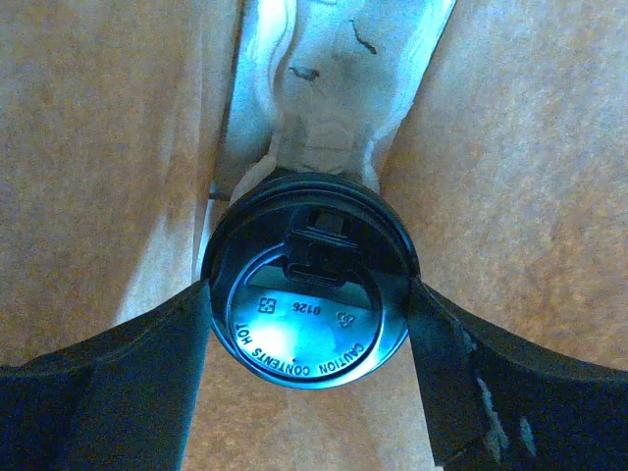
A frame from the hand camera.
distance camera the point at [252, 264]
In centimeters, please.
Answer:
13.7 cm
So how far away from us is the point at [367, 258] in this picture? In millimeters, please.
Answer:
137 mm
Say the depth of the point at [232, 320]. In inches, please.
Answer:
5.5 in
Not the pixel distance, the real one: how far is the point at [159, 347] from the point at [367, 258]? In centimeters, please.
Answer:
7.4 cm
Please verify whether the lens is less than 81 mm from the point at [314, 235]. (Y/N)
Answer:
N
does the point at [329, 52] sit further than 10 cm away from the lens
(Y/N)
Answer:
Y
